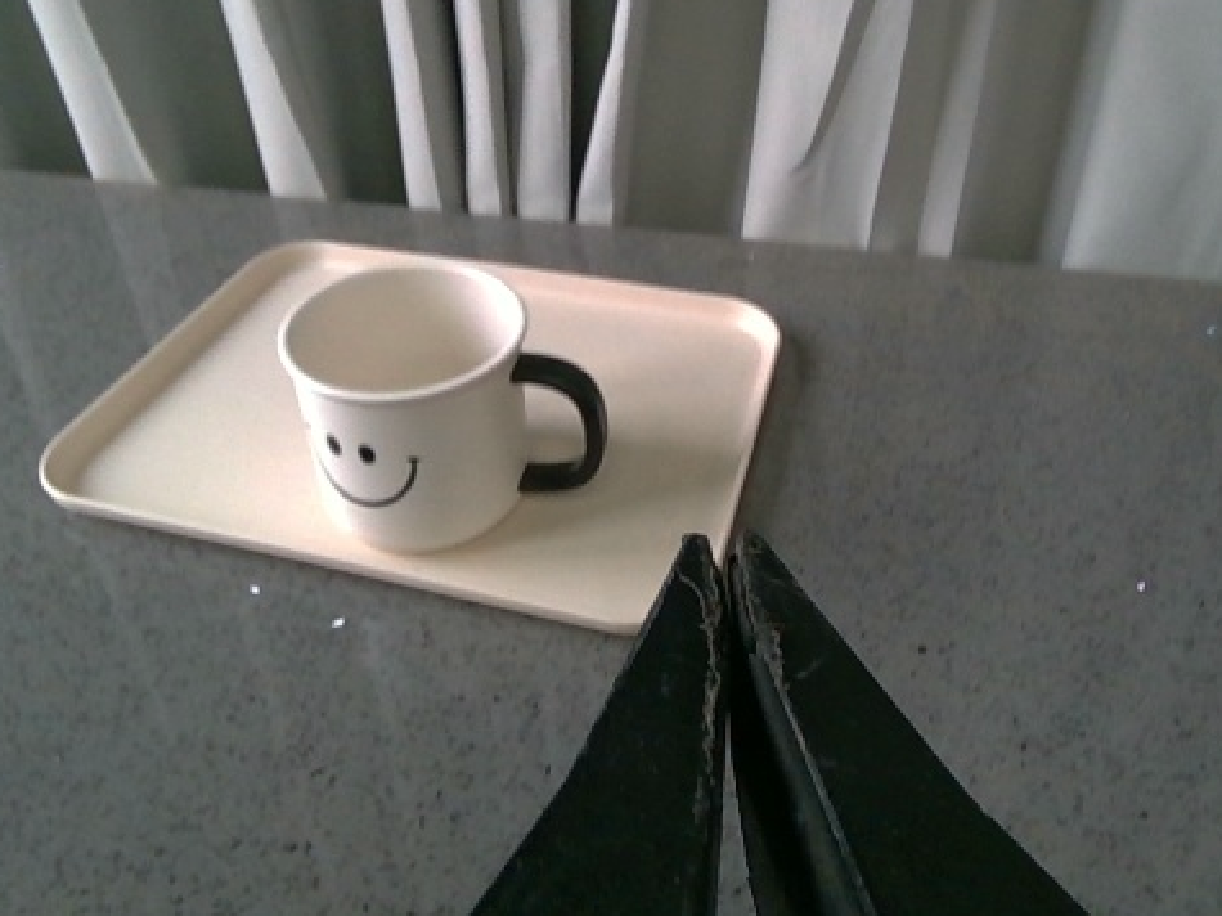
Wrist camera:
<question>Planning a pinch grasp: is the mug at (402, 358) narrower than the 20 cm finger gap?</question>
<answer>Yes.</answer>
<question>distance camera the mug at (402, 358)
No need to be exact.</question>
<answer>45 cm.</answer>
